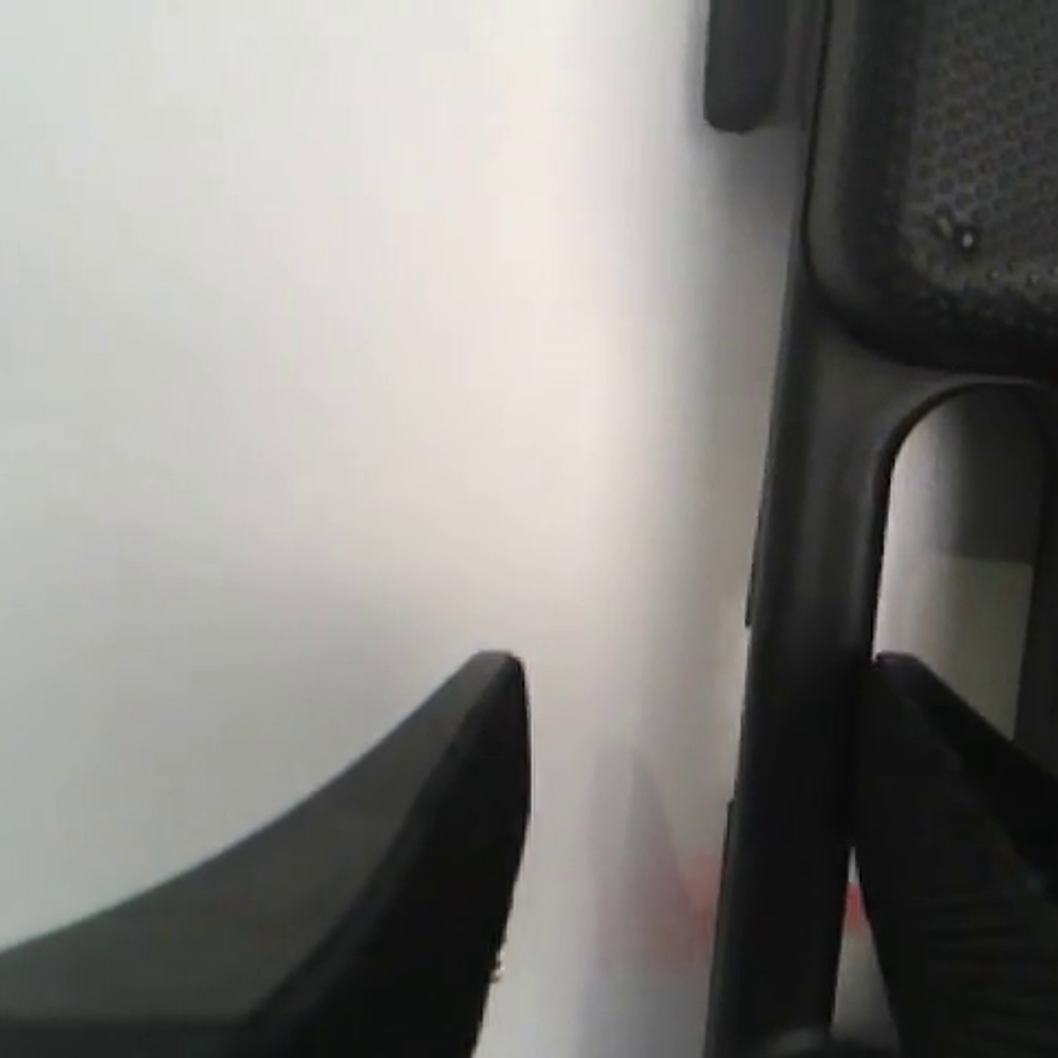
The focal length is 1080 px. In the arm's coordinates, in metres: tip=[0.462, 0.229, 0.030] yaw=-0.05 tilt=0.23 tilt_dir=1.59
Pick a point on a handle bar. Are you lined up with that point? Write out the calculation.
Handle bar: at (812, 664)
Going straight down, the gripper lands at: (689, 675)
Offset right in the image ≈ 0.012 m
Offset up in the image ≈ 0.015 m
Image right, in the arm's axes = (cos(yaw), sin(yaw)) = (cos(-0.05), sin(-0.05)) = (0.999, -0.050)
Image up, in the arm's axes = (-sin(yaw), cos(yaw)) = (0.050, 0.999)
Move = offset right * image right + offset up * image up = 0.012 * (0.999, -0.050) + 0.015 * (0.050, 0.999) = (0.013, 0.014) m
Target = tip + move = (0.462, 0.229) + (0.013, 0.014) = (0.475, 0.243) m
Distance to move = sqrt(0.013^2 + 0.014^2) = 0.019 m
Lined up (within 0.02 m)? 0.019 < 0.02, so yes
